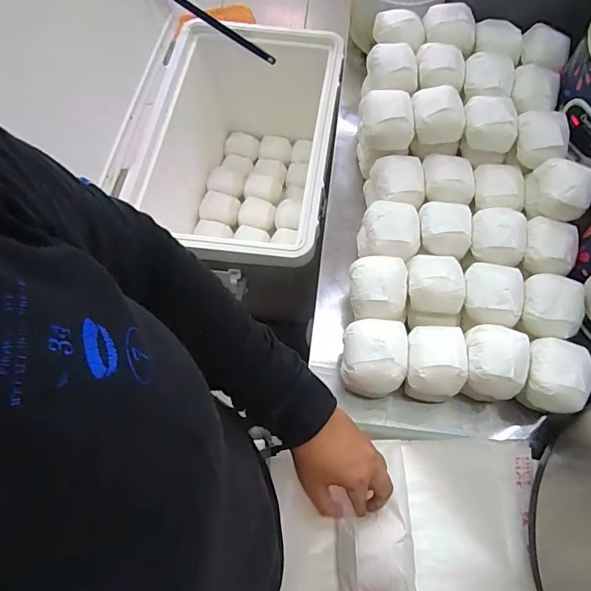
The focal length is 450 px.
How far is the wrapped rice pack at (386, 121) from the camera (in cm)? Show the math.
Edge pixels: (387, 90), (387, 153)
Physical size ≈ 8.7 cm
Size in the image = 153 - 90 = 63 px
Depth = focal length × physical size / size in the image = 450 × 8.7 / 63 = 62.1 cm
